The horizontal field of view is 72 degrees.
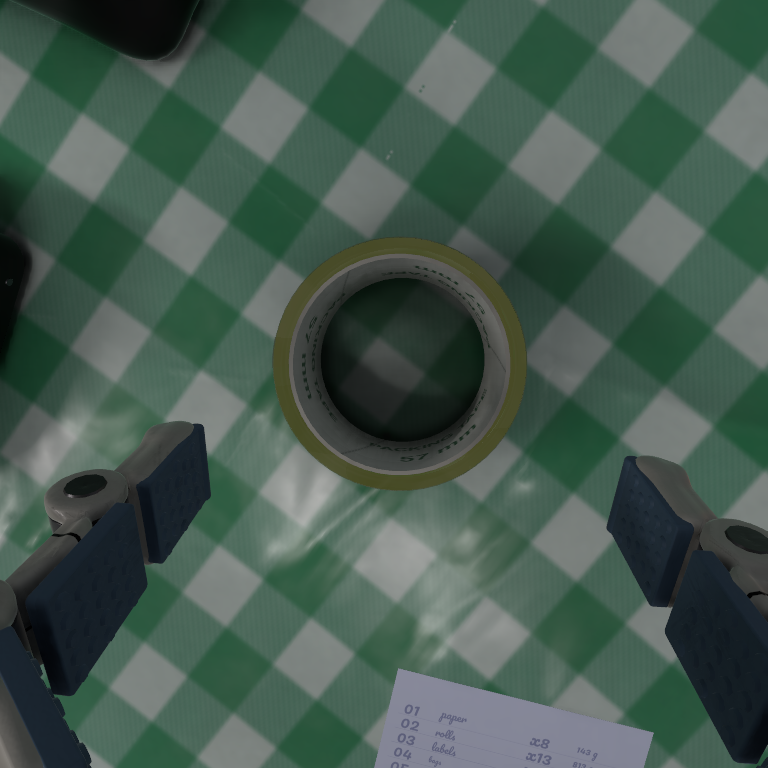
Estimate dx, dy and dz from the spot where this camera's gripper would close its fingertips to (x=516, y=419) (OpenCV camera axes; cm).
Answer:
(5.5, -0.7, 10.4)

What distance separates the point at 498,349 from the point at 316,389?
0.258 feet

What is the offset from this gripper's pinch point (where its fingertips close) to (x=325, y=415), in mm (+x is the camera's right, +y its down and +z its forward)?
(-31, -11, 80)

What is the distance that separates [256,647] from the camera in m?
0.258

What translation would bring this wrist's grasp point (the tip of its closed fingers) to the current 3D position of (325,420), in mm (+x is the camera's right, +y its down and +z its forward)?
(-30, -9, 74)

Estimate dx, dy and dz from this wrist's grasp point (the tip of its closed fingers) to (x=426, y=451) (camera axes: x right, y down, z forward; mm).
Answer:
(11, 4, 78)

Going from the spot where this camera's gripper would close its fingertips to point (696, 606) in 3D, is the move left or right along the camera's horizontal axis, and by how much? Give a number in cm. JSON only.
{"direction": "right", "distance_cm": 5.2}

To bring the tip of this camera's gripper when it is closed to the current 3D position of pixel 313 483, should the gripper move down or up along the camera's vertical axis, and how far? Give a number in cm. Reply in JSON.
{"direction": "down", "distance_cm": 2.4}

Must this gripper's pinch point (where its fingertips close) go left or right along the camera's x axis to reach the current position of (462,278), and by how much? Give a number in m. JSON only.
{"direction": "right", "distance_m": 0.021}

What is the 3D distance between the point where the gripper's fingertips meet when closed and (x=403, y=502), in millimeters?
115

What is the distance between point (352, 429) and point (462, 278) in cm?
8.9

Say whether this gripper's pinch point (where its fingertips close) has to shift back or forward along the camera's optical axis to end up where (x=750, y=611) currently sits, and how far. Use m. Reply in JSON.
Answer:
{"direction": "back", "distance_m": 0.052}

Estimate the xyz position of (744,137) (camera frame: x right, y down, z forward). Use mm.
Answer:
(156, -107, 227)

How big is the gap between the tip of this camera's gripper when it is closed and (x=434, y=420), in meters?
0.108

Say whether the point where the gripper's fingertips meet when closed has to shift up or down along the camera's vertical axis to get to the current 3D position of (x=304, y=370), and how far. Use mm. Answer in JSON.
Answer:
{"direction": "up", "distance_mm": 29}

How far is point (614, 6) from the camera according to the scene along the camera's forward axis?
0.226 m

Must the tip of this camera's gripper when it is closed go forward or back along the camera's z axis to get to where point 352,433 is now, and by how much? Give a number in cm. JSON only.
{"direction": "forward", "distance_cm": 9.2}

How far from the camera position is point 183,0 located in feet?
0.721

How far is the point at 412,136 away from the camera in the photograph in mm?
235

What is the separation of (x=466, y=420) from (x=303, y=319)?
8.5cm
